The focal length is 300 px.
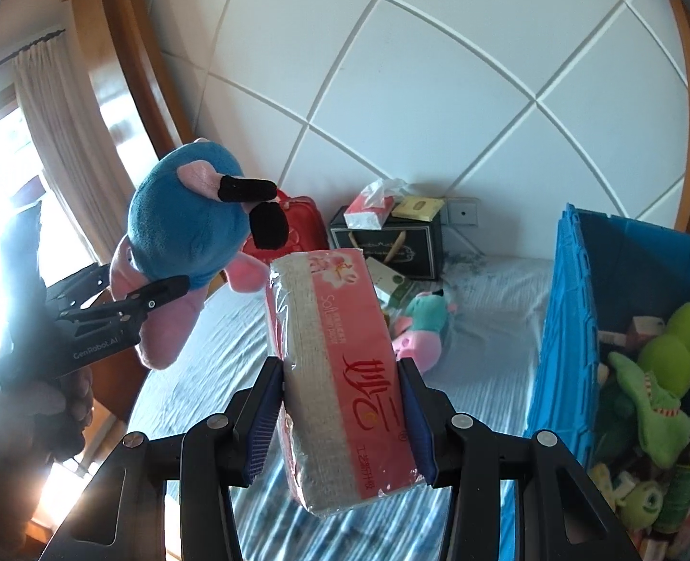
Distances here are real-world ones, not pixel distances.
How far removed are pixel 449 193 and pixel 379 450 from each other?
73.7 cm

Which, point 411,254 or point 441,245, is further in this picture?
point 441,245

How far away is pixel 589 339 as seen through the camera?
19.6 cm

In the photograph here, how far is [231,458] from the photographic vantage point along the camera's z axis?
65 mm

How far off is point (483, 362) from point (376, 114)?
62.3 centimetres

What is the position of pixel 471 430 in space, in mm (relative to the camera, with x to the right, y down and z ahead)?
(35, 42, 70)

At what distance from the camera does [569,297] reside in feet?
0.85

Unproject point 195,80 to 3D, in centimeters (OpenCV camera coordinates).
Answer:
(-50.2, -68.4, 74.0)

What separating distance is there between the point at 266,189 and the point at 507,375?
0.55 meters

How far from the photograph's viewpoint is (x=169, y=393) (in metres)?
0.68

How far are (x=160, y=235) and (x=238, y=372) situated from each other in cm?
61.5

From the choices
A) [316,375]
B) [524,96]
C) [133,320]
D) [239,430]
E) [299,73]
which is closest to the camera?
[239,430]

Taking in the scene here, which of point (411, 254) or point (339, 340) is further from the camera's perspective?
point (411, 254)

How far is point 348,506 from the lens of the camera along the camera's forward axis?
0.08 m

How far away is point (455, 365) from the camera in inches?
21.78

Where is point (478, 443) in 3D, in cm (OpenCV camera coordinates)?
(3.6, 4.3, 6.4)

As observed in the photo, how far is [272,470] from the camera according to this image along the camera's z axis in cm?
46.7

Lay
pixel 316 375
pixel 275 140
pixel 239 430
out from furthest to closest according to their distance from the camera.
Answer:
pixel 275 140
pixel 316 375
pixel 239 430

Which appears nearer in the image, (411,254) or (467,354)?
(467,354)

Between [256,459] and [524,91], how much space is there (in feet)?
2.43

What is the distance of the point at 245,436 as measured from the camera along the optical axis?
0.234 ft

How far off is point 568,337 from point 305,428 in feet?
0.89

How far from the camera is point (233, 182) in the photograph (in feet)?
0.50
